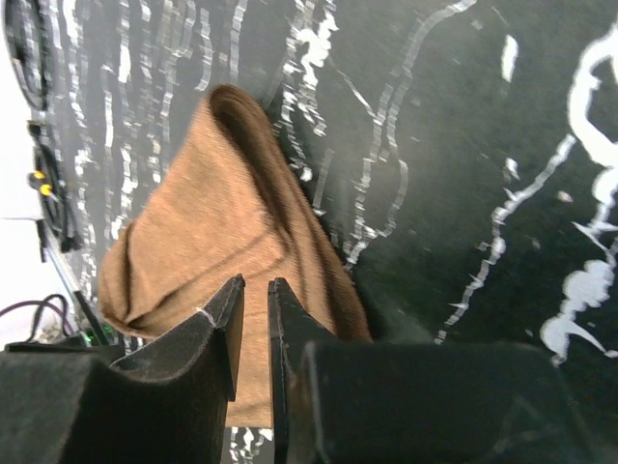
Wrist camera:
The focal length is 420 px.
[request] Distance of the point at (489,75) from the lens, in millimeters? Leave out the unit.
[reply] 116
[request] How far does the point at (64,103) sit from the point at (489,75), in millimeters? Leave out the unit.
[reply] 451
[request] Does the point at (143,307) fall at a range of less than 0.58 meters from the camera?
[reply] Yes.
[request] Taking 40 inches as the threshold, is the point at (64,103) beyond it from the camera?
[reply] No.
